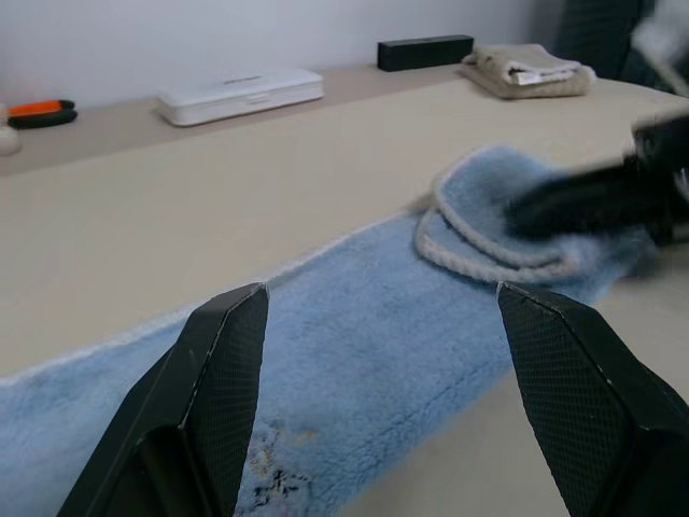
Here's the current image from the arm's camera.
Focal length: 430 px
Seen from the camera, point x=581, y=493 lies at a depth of 68 millimeters.
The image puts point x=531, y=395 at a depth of 88 millimeters.
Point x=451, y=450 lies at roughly 149 millimeters from the camera.
